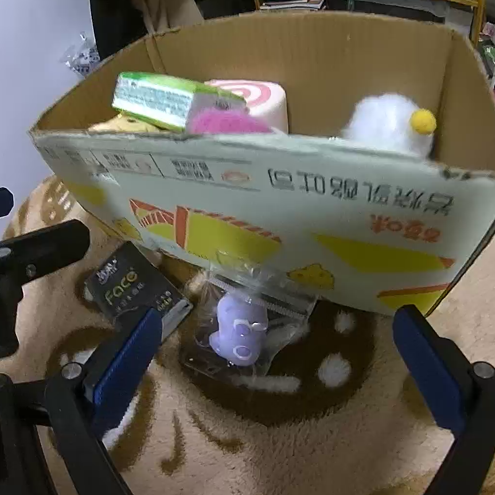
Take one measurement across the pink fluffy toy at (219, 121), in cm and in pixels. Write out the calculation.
Real span: about 3.3 cm
Opposite edges: (190, 121), (264, 121)
Span in pixels = 264 - 190 = 74 px
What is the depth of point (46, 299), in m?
0.203
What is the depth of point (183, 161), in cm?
9.9
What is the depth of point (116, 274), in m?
0.172
